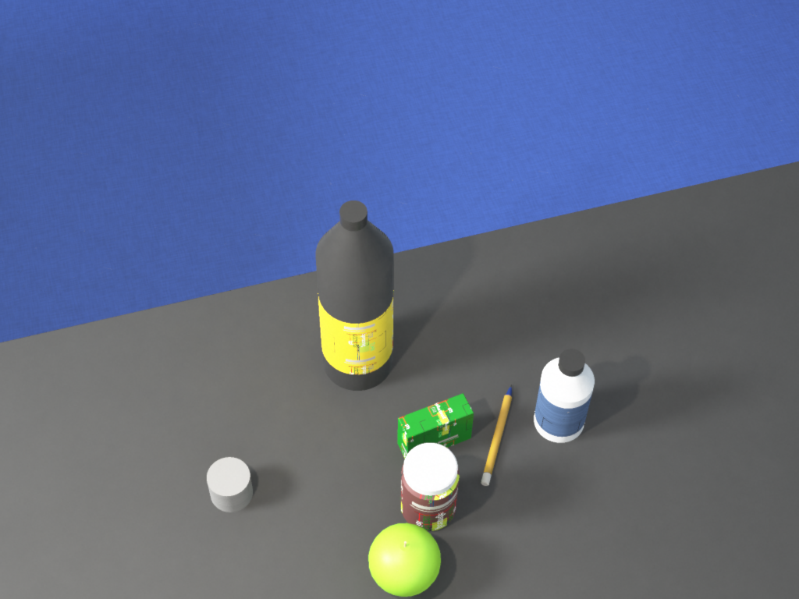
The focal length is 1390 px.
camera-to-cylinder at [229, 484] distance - 1.6 m
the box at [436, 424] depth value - 1.6 m
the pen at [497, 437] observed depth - 1.7 m
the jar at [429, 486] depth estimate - 1.5 m
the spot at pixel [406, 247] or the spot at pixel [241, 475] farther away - the spot at pixel [406, 247]
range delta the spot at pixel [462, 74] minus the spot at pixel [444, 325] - 1.2 m
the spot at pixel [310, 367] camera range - 1.8 m
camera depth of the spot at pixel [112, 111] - 2.9 m
